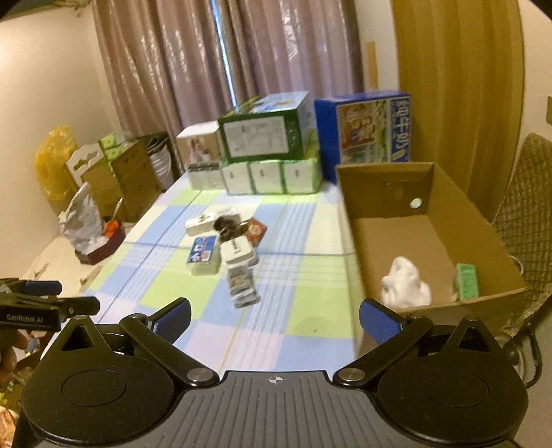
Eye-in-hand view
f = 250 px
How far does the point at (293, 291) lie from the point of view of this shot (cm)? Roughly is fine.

43

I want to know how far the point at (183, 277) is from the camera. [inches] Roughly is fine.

19

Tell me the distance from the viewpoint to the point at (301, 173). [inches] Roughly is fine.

24

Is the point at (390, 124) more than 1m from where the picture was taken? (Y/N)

N

